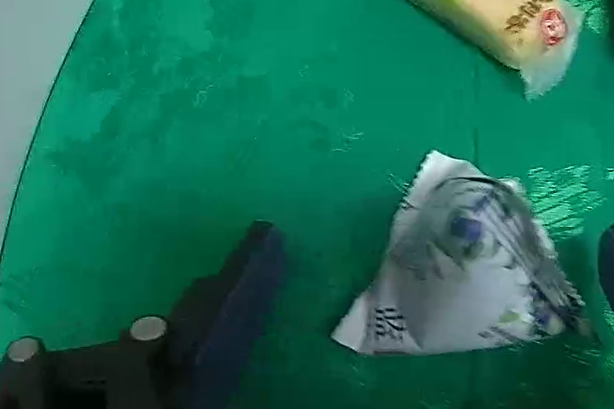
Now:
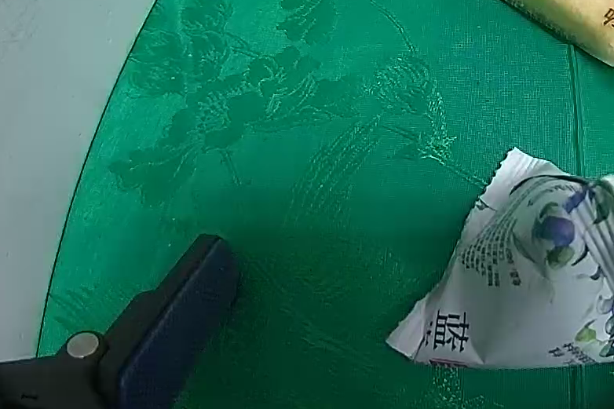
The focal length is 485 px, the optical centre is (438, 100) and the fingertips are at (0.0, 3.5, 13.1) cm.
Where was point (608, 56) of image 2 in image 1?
[510, 59]
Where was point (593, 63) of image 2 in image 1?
[495, 66]
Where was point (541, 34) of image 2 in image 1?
[448, 37]
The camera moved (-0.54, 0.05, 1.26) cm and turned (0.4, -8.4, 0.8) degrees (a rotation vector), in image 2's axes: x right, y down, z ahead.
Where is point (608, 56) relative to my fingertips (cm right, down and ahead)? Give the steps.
Match in image 1: (510, 59)
Lens distortion: too large to triangulate
Estimated depth ≈ 13.8 cm
Right of the camera ≈ 5.1 cm
Down from the camera ≈ -1.3 cm
Offset = (right, down, depth) − fingertips = (5.1, -1.3, 13.8) − (0.0, 3.5, 13.1) = (5.1, -4.8, 0.7) cm
Between the fingers? no
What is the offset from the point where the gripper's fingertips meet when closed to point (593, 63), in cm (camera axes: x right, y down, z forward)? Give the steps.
Match in image 1: (495, 66)
Lens distortion: too large to triangulate
Estimated depth ≈ 14.6 cm
Right of the camera = (x − centre x) × depth ÷ focal length = (593 − 438) × 14.6 ÷ 485 = 4.7 cm
Down from the camera = (y − centre y) × depth ÷ focal length = (63 − 100) × 14.6 ÷ 485 = -1.1 cm
Offset = (right, down, depth) − fingertips = (4.7, -1.1, 14.6) − (0.0, 3.5, 13.1) = (4.7, -4.6, 1.5) cm
Between the fingers? no
